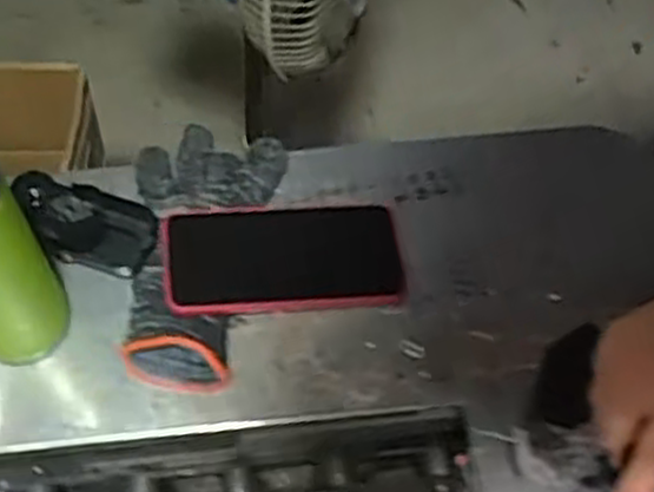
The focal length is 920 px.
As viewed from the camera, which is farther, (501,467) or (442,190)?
(442,190)

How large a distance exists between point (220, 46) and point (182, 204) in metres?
1.121

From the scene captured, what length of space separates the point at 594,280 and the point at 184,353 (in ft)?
0.925

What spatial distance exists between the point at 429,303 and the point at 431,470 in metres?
0.111

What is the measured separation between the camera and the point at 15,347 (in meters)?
0.585

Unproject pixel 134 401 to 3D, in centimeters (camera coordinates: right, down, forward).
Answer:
(-12.5, 10.1, 58.6)

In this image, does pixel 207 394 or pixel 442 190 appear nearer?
pixel 207 394

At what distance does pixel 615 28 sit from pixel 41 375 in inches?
55.19

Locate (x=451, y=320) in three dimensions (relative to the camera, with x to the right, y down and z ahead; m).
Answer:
(0.084, 0.051, 0.628)

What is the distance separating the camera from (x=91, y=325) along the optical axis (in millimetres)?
601

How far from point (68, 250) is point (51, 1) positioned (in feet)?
3.563

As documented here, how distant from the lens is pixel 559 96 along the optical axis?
66.29 inches

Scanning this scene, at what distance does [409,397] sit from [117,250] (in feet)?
0.725

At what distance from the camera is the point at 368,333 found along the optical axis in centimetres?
61.9

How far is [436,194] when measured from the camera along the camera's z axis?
68.0 centimetres

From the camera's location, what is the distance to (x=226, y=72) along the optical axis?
1768 mm

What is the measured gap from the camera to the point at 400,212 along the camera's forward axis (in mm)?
668

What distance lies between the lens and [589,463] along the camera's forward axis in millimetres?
526

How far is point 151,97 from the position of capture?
59.70 inches

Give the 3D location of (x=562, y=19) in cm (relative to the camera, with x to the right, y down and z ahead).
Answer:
(44.7, -43.1, 178.1)
